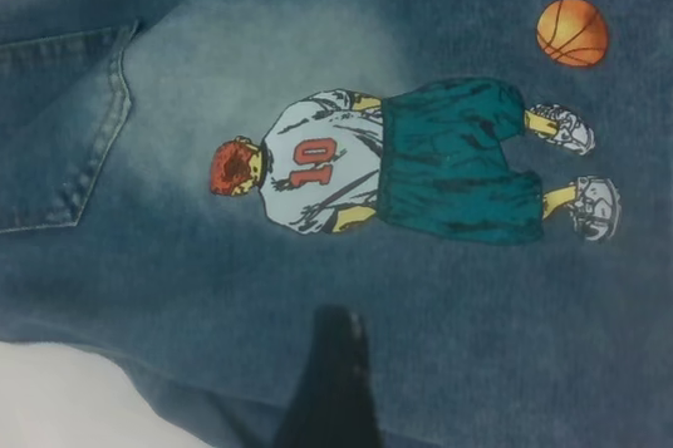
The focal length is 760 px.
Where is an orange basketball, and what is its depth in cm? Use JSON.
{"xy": [573, 30], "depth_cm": 28.4}
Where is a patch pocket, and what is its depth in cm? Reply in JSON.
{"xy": [20, 134], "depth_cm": 35.1}
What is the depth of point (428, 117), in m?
0.281
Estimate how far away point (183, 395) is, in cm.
32.7
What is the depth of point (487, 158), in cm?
27.2
